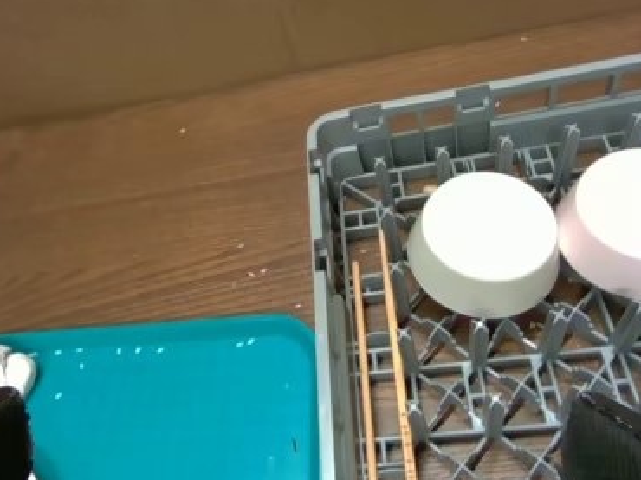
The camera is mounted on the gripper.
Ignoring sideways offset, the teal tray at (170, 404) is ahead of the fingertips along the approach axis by 0.315 m.
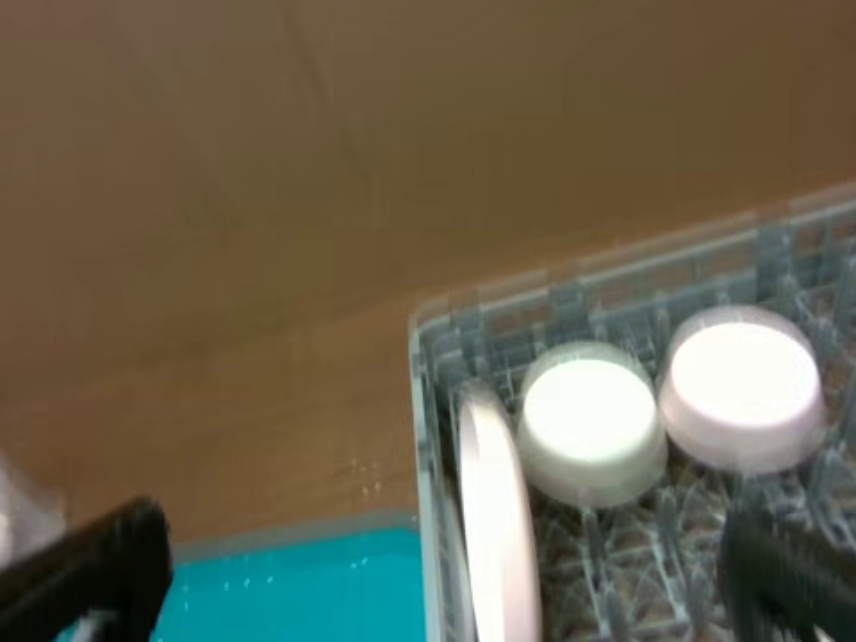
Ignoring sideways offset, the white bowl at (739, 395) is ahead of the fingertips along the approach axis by 0.278 m.
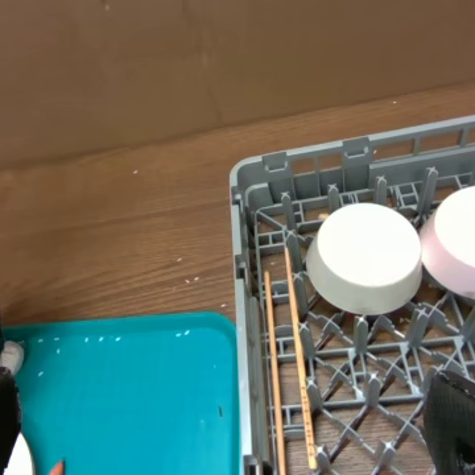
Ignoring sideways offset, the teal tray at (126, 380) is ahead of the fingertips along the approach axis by 0.315 m.
